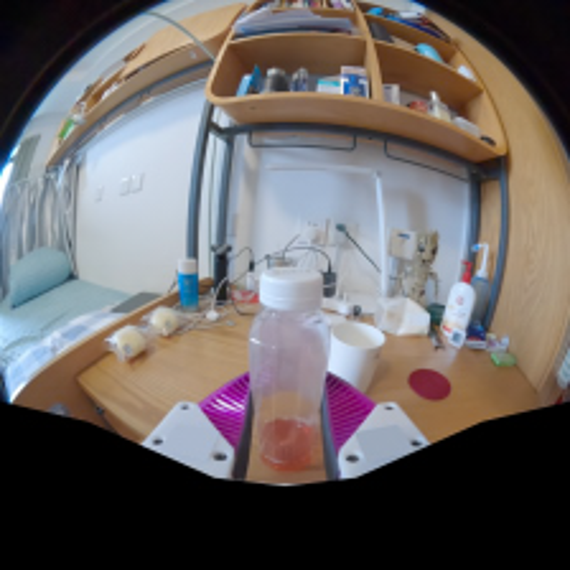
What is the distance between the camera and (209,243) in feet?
2.320

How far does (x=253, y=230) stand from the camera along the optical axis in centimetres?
69.4

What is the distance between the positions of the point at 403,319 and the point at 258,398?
0.449 m

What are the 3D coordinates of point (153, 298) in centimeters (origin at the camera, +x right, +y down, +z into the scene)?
(-50.3, 5.6, 74.2)

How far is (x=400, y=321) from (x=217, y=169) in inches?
27.85

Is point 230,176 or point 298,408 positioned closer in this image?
point 298,408

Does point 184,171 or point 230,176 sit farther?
point 184,171

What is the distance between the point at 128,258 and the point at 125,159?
0.499 meters

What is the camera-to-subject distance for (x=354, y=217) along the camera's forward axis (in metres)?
0.624

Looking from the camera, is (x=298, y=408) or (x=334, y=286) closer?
(x=298, y=408)

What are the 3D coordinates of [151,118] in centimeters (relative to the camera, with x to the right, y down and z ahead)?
(-62.2, -76.7, 64.5)

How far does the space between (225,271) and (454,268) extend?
0.734 meters

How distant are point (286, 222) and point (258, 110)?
351mm

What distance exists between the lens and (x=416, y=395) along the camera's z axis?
26.3 centimetres

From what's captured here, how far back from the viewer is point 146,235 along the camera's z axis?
0.781 meters

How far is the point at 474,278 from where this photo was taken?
453 millimetres

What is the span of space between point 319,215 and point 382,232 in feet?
0.650

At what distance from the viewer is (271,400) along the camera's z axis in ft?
0.359

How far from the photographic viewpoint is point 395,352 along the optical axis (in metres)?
0.389

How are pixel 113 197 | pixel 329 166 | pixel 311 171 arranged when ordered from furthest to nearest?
pixel 113 197, pixel 311 171, pixel 329 166

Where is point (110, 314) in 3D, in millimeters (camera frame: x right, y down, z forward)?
(-549, 94, 528)

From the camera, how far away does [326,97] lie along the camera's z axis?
1.083 feet

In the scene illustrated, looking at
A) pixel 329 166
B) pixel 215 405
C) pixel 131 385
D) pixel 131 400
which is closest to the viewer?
pixel 215 405
